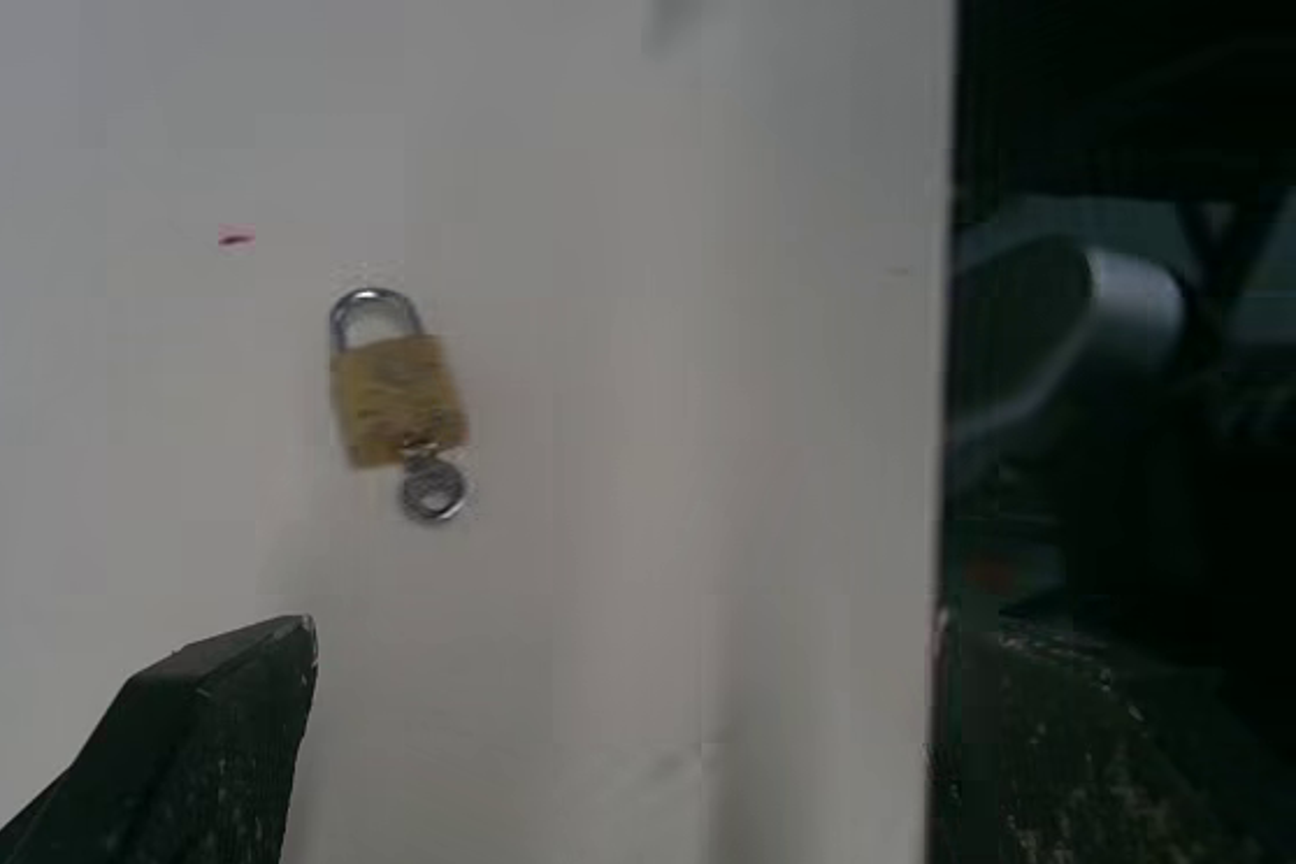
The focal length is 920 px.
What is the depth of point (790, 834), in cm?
15.4
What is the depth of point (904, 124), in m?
0.232
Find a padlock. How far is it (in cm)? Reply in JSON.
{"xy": [400, 412], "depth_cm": 17.5}
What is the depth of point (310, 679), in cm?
10.5
